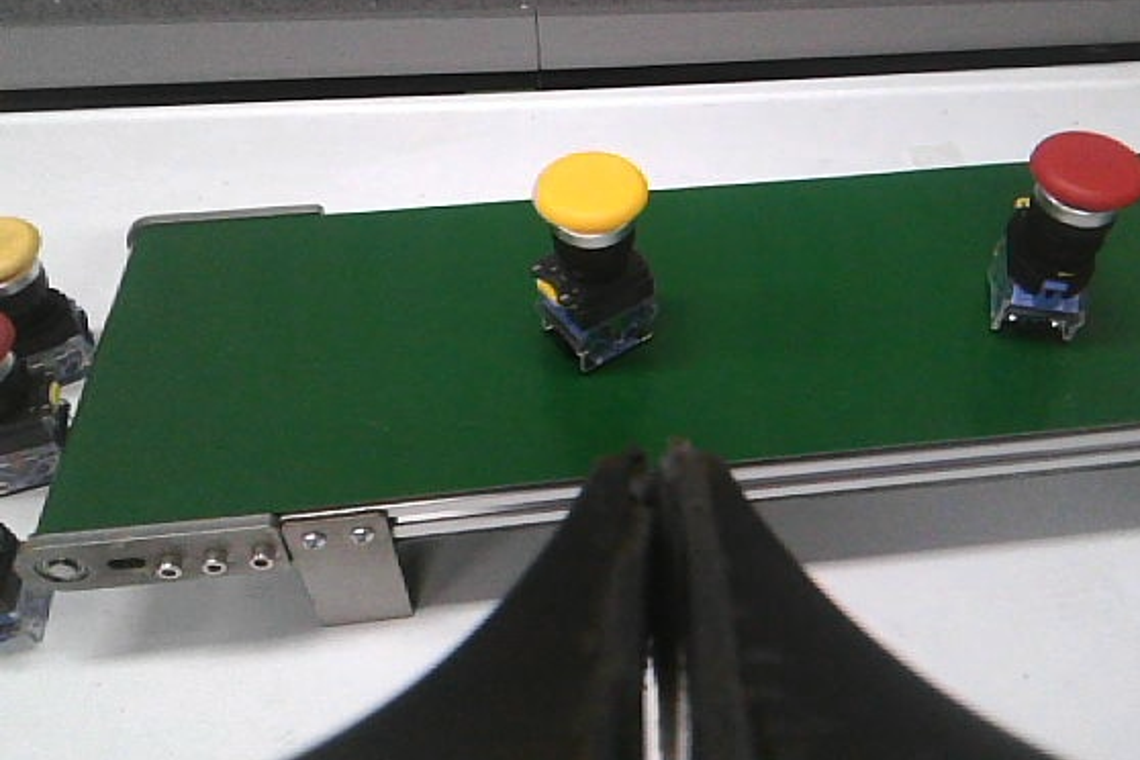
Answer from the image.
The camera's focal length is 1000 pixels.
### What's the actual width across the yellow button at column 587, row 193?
About 36 mm.

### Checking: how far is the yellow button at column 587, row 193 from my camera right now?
About 324 mm.

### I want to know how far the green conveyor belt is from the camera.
About 370 mm.

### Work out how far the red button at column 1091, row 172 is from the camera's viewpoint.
About 334 mm.

